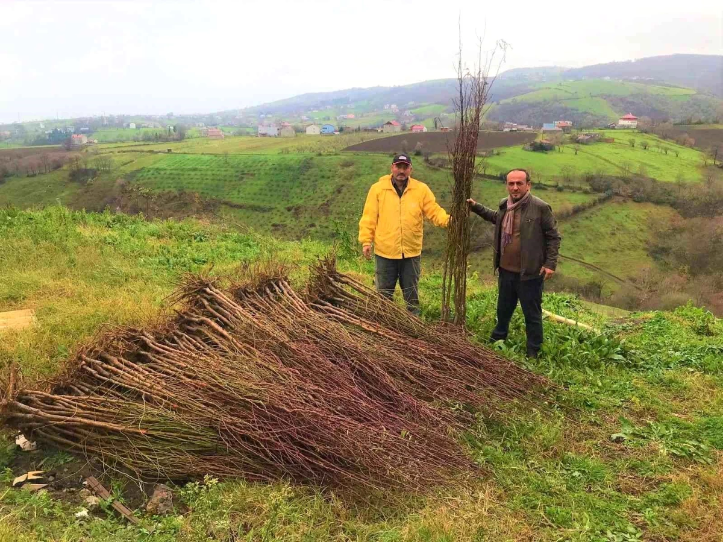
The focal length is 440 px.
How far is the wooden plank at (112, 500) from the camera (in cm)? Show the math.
Opposite edges: (86, 477), (137, 524)
Physical span ≈ 40.1 cm
Apparent span = √((137 - 86)² + (524 - 477)²) = 69 px
Depth = focal length × physical span / apparent span = 440 × 40.1 / 69 = 255.7 cm
